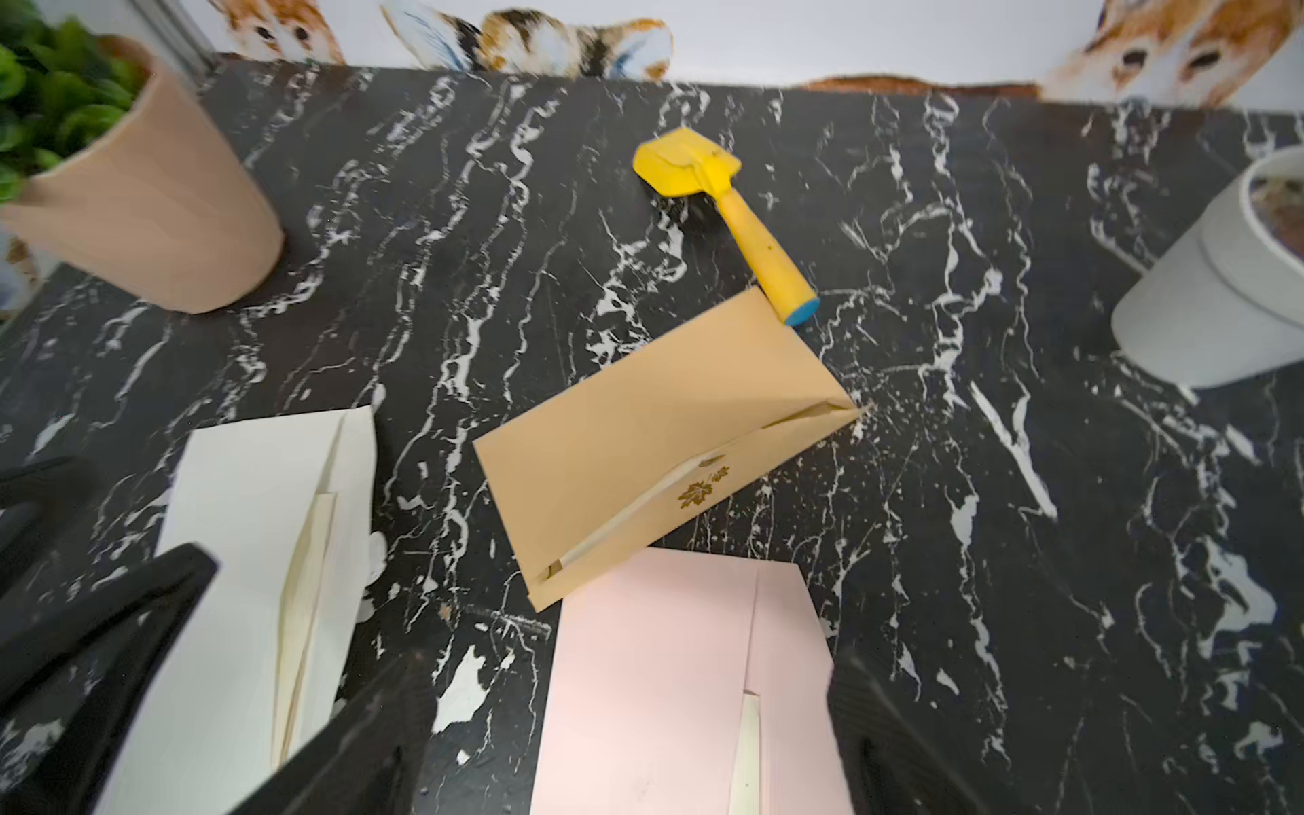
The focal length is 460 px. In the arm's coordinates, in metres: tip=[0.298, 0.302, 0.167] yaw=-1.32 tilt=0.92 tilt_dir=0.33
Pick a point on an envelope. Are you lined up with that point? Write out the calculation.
Envelope: at (676, 426)
Where the gripper would land if it went straight down: (667, 659)
Offset right in the image ~ 0.009 m
Offset up in the image ~ 0.120 m
Image right, in the arm's axes = (cos(yaw), sin(yaw)) = (cos(-1.32), sin(-1.32)) = (0.248, -0.969)
Image up, in the arm's axes = (-sin(yaw), cos(yaw)) = (0.969, 0.248)
Move = offset right * image right + offset up * image up = 0.009 * (0.248, -0.969) + 0.120 * (0.969, 0.248) = (0.119, 0.021) m
Goal = tip + move = (0.298, 0.302) + (0.119, 0.021) = (0.417, 0.323) m
Distance to move = sqrt(0.119**2 + 0.021**2) = 0.121 m
Lined up (within 0.02 m)? 0.121 >= 0.02, so no
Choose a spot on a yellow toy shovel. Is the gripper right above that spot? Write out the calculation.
Yellow toy shovel: at (681, 162)
Where the gripper would land if it went straight down: (667, 659)
Offset right in the image ~ 0.020 m
Offset up in the image ~ 0.307 m
Image right, in the arm's axes = (cos(yaw), sin(yaw)) = (cos(-1.32), sin(-1.32)) = (0.248, -0.969)
Image up, in the arm's axes = (-sin(yaw), cos(yaw)) = (0.969, 0.248)
Move = offset right * image right + offset up * image up = 0.020 * (0.248, -0.969) + 0.307 * (0.969, 0.248) = (0.302, 0.057) m
Goal = tip + move = (0.298, 0.302) + (0.302, 0.057) = (0.600, 0.359) m
Distance to move = sqrt(0.302**2 + 0.057**2) = 0.307 m
Lined up (within 0.02 m)? 0.307 >= 0.02, so no
